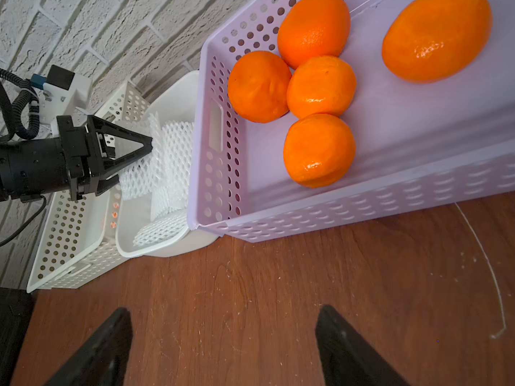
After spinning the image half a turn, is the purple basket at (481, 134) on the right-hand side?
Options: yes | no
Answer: no
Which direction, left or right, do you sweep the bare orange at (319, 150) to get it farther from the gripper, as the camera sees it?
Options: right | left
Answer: right
